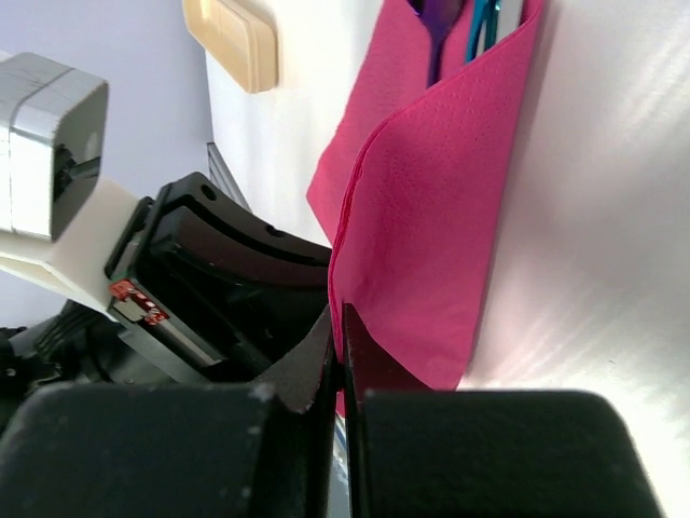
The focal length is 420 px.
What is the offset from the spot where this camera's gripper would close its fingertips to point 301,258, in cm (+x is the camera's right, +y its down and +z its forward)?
(-1.7, -1.8, 3.2)

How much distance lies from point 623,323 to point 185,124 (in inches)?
22.44

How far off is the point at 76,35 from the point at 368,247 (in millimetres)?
478

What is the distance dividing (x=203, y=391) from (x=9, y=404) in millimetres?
169

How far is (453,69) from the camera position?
0.511 feet

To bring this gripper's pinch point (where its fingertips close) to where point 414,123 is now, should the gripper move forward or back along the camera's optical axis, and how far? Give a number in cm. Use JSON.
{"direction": "back", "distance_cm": 2.2}

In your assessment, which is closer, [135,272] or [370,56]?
[135,272]

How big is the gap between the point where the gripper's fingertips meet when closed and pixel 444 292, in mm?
43

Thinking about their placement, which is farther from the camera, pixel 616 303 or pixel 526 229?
pixel 526 229

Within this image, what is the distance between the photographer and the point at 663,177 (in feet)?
0.345

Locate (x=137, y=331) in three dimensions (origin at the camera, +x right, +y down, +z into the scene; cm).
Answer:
(-7.2, 2.5, 14.4)

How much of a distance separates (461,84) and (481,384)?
0.133 m

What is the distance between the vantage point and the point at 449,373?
19.0cm

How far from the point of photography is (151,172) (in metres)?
0.590

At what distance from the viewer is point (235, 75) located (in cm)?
32.5

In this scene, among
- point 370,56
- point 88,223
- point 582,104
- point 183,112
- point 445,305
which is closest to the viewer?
point 582,104

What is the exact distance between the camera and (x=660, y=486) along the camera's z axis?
12.9 cm

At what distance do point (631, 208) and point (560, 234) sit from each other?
0.024 meters

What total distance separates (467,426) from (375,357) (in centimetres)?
6.3

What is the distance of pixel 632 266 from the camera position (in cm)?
11.8

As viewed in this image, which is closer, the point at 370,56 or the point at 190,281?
the point at 190,281

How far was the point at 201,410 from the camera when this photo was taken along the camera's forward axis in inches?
1.28

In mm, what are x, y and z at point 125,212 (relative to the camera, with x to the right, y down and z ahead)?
(-86, -18, 164)

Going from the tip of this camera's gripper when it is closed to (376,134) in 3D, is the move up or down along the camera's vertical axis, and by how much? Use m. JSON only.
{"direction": "up", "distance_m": 0.056}

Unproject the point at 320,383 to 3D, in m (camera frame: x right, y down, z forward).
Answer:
(-0.005, 0.023, 0.078)

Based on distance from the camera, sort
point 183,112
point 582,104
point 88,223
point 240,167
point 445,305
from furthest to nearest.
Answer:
point 183,112
point 240,167
point 445,305
point 88,223
point 582,104

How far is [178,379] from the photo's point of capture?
16.2 cm
